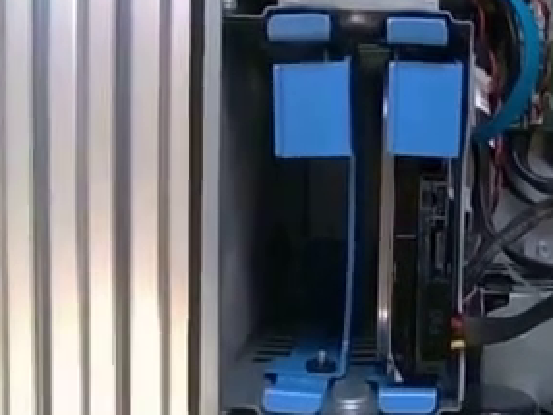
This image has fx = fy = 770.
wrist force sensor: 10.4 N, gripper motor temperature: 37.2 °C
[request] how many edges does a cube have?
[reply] 12 edges
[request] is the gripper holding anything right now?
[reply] no, i can't see it holding anything.
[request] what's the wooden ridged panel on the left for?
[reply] not sure, but it looks like metal, not wood
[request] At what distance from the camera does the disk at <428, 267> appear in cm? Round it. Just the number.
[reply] 22
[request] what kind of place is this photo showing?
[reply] it looks like the inside of an open computer case or similar electronics.
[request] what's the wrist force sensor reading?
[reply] 10.4 N
